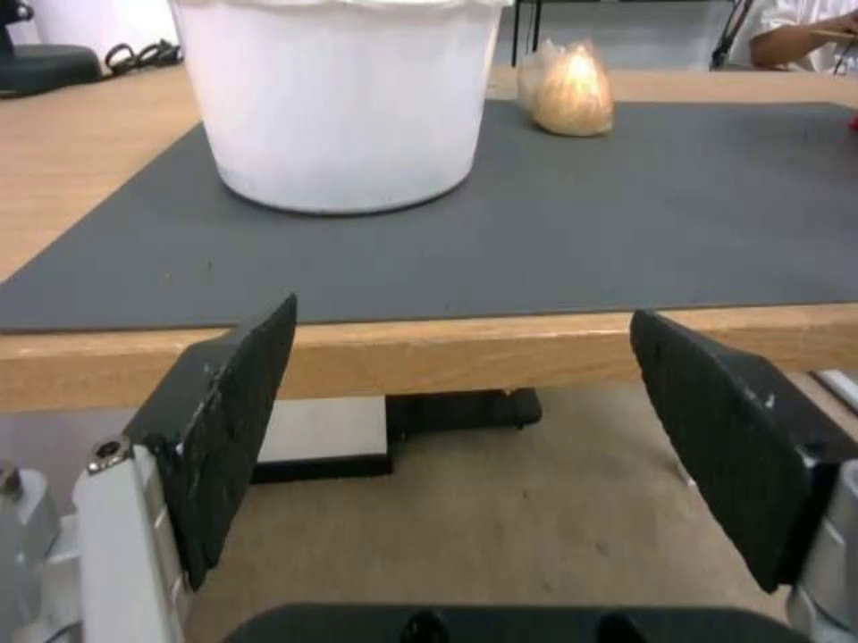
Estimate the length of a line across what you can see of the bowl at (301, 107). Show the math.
True size ~ 18.3 cm
Opposite edges: (199, 107), (483, 107)
Size in pixels = 483 - 199 = 284 px
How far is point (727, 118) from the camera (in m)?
0.526
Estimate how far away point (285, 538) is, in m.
1.016
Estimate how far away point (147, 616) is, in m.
0.057
